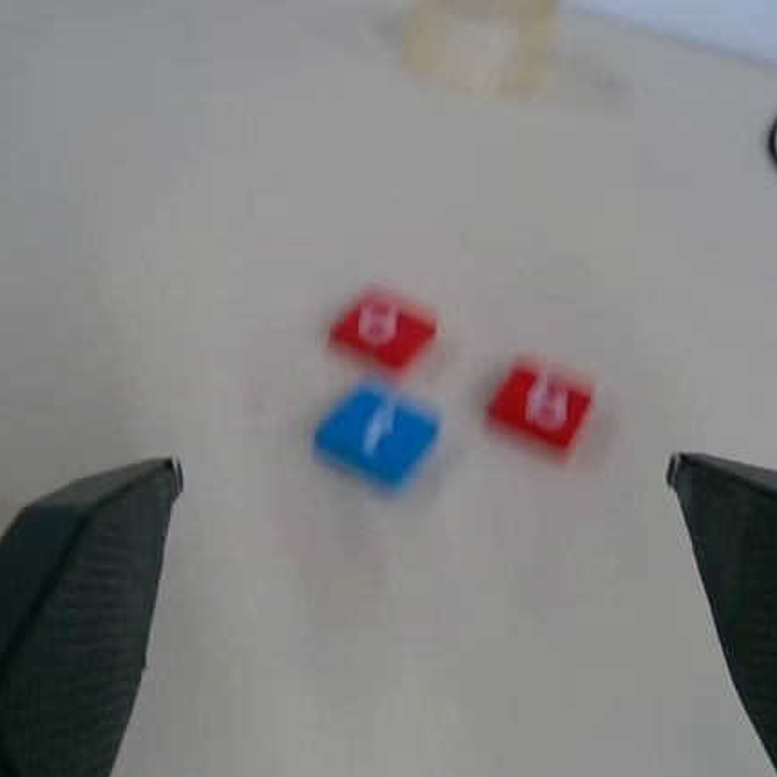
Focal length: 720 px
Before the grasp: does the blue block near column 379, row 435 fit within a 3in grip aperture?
Yes
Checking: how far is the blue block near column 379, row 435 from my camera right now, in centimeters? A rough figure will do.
That's 24cm.
